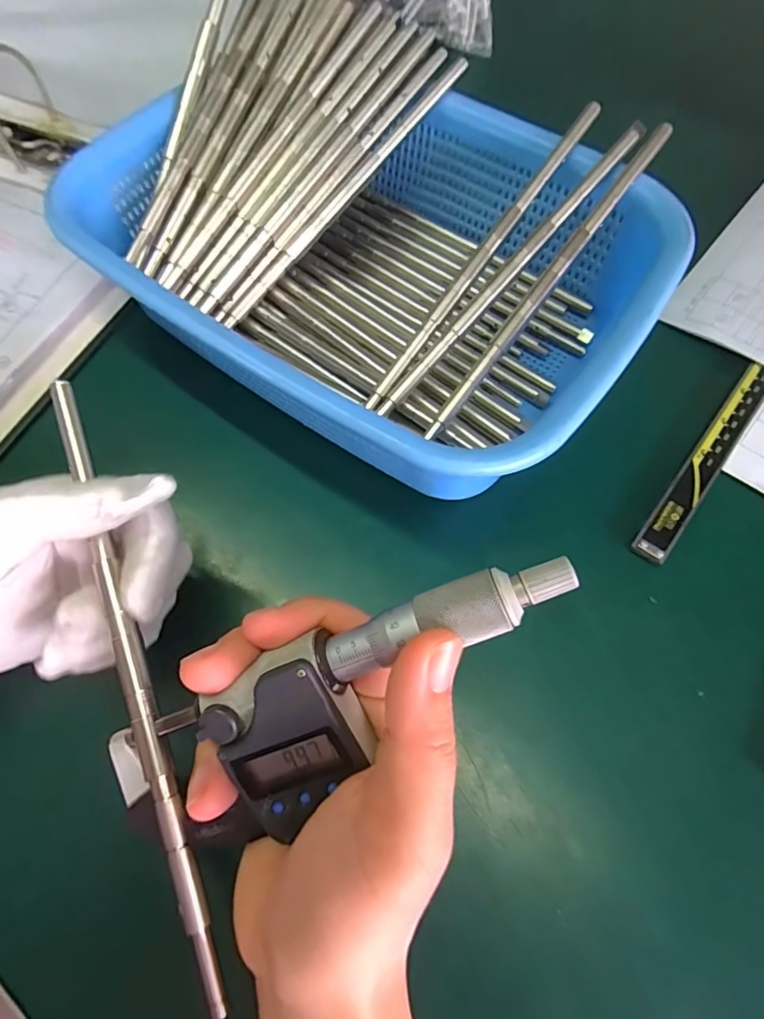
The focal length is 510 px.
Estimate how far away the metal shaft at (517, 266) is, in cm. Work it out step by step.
Endpoints: (638, 127), (381, 413)
Actual size ~ 19.0 cm
Apparent size = sqrt((638 - 381)**2 + (413 - 127)**2) = 385 px
Distance from the camera = focal length * actual size / apparent size = 510 * 19.0 / 385 = 25.2 cm
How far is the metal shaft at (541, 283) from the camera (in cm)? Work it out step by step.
Endpoints: (666, 124), (428, 438)
Actual size ~ 19.1 cm
Apparent size = sqrt((666 - 428)**2 + (438 - 124)**2) = 394 px
Distance from the camera = focal length * actual size / apparent size = 510 * 19.1 / 394 = 24.7 cm
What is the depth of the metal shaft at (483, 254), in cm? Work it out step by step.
Endpoints: (596, 103), (368, 408)
Actual size ~ 19.2 cm
Apparent size = sqrt((596 - 368)**2 + (408 - 103)**2) = 381 px
Distance from the camera = focal length * actual size / apparent size = 510 * 19.2 / 381 = 25.7 cm
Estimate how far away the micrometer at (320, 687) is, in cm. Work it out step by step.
Endpoints: (137, 818), (580, 582)
Actual size ~ 15.6 cm
Apparent size = sqrt((580 - 137)**2 + (818 - 582)**2) = 502 px
Distance from the camera = focal length * actual size / apparent size = 510 * 15.6 / 502 = 15.8 cm
